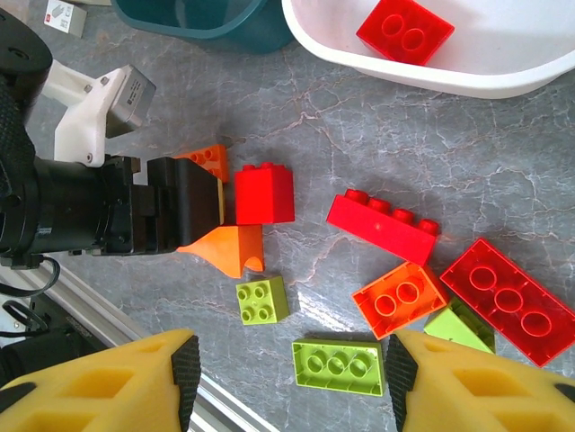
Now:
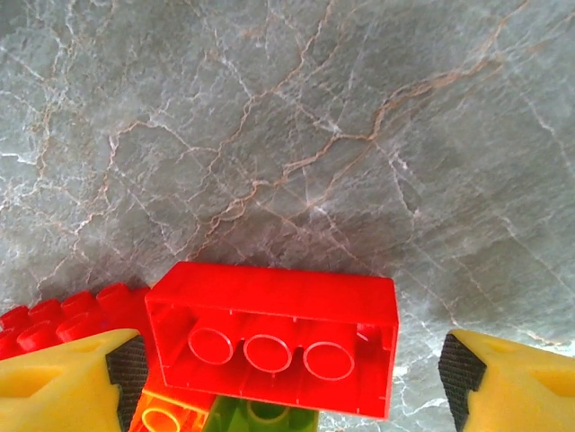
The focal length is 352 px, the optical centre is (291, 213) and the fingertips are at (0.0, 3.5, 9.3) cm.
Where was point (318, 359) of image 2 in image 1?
[531, 319]
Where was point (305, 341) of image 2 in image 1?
[533, 307]
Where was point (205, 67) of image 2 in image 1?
out of view
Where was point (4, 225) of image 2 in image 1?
[397, 156]
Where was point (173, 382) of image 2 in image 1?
[445, 279]
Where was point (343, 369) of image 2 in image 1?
[539, 332]
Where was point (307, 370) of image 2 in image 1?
[520, 320]
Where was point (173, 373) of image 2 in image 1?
[449, 275]
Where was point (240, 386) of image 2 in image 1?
[476, 303]
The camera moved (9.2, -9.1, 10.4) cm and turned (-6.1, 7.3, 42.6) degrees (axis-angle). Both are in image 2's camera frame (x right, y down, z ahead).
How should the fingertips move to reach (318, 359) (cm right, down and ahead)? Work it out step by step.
In image 1: (531, 319)
Lens distortion: small
Without the rotation = (531, 319) rotated by (6.1, -7.3, -42.6) degrees = (468, 117)
Parallax in y = 117 - 359 = -242 px
Pixels from centre = 117 - 213 = -96 px
Depth = (focal length * move down - pixels from centre * move ahead) / parallax = (352 * (-9.1) - (-96) * 10.4) / (-242) = (-3203.2 - (-998.4)) / (-242) = -2204.8 / (-242) = 9.1 cm
Right of the camera = (x - centre x) * depth / focal length = (318 - 291) * 9.1 / 352 = 0.7 cm
Down from the camera = (y - centre y) * depth / focal length = (359 - 213) * 9.1 / 352 = 3.8 cm
Offset = (right, down, depth) - fingertips = (0.7, 3.8, 9.1) - (0.0, 3.5, 9.3) = (0.7, 0.3, -0.2) cm
Would closing now pinch that exact spot? yes
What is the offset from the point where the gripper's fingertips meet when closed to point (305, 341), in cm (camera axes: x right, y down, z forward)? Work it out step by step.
In image 1: (533, 307)
Lens distortion: small
Without the rotation = (533, 307) rotated by (6.1, -7.3, -42.6) degrees = (463, 107)
Parallax in y = 107 - 341 = -234 px
Pixels from centre = 107 - 213 = -106 px
Depth = (focal length * move down - pixels from centre * move ahead) / parallax = (352 * (-9.1) - (-106) * 10.4) / (-234) = (-3203.2 - (-1102.4)) / (-234) = -2100.8 / (-234) = 9.0 cm
Right of the camera = (x - centre x) * depth / focal length = (305 - 291) * 9.0 / 352 = 0.4 cm
Down from the camera = (y - centre y) * depth / focal length = (341 - 213) * 9.0 / 352 = 3.3 cm
Offset = (right, down, depth) - fingertips = (0.4, 3.3, 9.0) - (0.0, 3.5, 9.3) = (0.4, -0.2, -0.3) cm
Would closing now pinch that exact spot? yes
